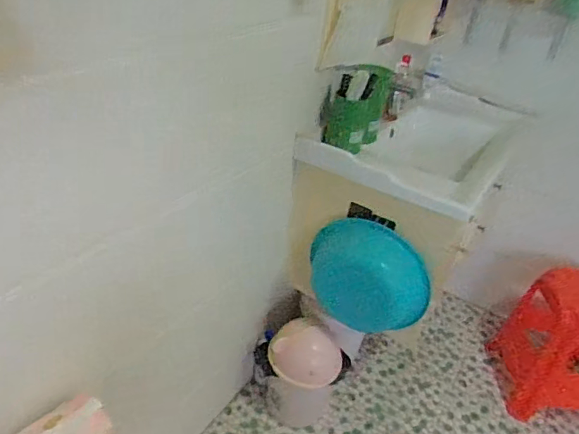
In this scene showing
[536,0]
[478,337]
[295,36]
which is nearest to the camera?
[295,36]

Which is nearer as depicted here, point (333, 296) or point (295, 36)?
point (295, 36)

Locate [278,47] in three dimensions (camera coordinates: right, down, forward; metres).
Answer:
(-0.028, -0.420, 1.223)

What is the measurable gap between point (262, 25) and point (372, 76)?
0.31 meters

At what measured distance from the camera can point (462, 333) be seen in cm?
205.6

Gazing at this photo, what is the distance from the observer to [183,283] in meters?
1.47

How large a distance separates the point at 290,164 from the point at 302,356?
1.843ft

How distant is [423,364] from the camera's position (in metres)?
1.91

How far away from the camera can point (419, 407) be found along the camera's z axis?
173.4cm

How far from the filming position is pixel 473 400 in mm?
1783

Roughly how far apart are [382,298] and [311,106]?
0.56 meters

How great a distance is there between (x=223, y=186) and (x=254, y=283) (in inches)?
12.70

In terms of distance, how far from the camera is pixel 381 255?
1.33 m

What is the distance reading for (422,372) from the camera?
1863 millimetres

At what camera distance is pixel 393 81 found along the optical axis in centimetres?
163.0

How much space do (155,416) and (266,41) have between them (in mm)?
1095

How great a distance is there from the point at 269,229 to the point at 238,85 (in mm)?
426

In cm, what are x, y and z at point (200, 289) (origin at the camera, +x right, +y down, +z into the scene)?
(-27.2, 22.0, 149.0)

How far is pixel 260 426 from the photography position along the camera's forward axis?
5.159ft

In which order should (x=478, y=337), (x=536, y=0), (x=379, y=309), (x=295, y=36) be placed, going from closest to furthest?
(x=295, y=36), (x=379, y=309), (x=536, y=0), (x=478, y=337)

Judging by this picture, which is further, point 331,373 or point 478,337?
point 478,337

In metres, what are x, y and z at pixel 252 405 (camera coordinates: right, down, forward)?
(-0.121, 0.615, 1.610)

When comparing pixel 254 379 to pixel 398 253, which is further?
pixel 254 379
